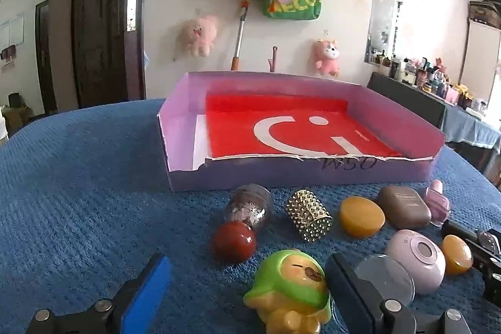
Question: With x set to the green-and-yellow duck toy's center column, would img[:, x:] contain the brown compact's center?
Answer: yes

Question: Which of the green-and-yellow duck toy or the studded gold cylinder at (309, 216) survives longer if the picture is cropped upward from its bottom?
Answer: the studded gold cylinder

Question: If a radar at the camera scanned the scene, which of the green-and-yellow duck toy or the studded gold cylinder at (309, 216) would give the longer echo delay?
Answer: the studded gold cylinder

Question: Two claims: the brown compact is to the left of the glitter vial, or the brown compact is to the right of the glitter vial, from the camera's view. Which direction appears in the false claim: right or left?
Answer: left

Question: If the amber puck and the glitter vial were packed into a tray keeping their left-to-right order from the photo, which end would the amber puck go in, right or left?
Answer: right

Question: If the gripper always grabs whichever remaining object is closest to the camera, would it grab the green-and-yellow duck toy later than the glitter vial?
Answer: no

